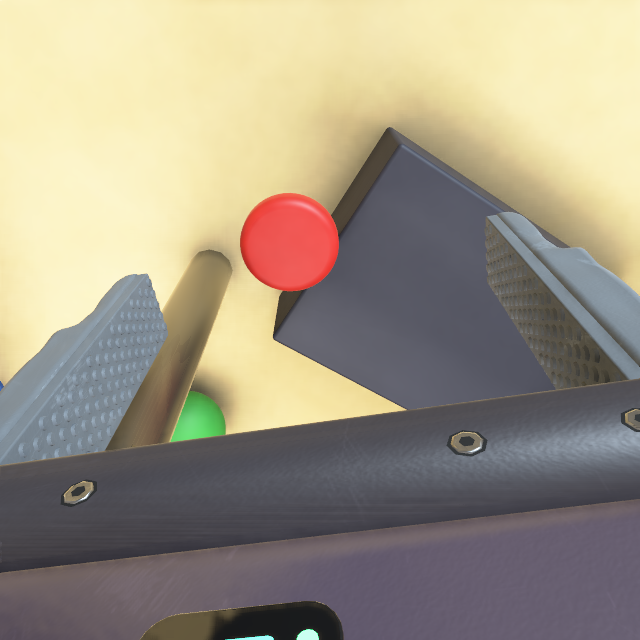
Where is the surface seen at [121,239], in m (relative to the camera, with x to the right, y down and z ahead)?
(-0.108, -0.044, 0.301)

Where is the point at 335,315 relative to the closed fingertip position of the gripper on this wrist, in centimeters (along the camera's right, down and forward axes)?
(0.8, 1.2, 8.0)

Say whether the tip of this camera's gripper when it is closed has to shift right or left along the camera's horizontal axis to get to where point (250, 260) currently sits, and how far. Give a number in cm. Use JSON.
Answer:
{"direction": "left", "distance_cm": 2.7}

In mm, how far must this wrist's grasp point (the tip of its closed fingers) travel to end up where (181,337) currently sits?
67

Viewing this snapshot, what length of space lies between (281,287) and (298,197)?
1.48 inches

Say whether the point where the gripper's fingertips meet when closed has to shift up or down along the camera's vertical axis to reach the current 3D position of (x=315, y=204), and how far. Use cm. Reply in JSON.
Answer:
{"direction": "up", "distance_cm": 3.1}

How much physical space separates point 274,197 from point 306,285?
0.038 m

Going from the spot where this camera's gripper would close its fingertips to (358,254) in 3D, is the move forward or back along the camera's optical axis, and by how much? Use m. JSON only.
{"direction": "forward", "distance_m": 0.066}

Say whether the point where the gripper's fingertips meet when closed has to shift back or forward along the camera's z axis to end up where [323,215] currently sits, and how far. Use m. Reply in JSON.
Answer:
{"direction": "forward", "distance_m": 0.031}

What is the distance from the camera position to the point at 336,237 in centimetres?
22.1

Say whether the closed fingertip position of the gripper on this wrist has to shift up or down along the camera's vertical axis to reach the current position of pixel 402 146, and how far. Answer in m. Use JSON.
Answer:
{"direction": "up", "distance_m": 0.058}

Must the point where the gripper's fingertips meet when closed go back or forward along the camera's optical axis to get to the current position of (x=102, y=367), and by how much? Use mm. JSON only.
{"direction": "back", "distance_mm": 40}

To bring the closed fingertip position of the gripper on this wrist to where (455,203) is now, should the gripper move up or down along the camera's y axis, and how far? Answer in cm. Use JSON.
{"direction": "up", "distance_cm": 3.7}

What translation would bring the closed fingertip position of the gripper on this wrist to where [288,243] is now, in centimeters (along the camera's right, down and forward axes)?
(-1.2, -1.6, 3.4)

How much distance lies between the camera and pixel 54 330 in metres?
0.326

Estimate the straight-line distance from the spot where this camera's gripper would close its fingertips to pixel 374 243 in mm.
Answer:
71

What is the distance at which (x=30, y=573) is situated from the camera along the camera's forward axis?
6.1 cm

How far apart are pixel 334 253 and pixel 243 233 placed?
0.037m

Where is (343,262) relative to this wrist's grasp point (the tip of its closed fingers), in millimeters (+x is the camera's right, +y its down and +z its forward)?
(11, -12, 68)

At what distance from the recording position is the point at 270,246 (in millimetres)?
220
